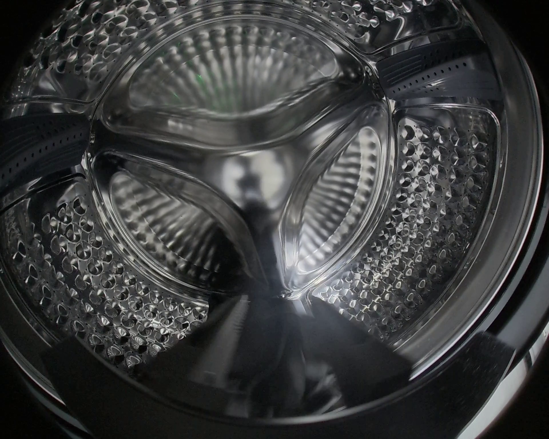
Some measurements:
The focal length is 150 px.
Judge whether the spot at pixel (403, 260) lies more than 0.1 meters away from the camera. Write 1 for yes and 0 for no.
1

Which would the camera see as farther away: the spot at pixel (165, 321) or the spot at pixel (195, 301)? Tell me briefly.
the spot at pixel (195, 301)

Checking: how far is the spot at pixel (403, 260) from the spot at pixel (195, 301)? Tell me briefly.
About 0.354 meters, straight-line.

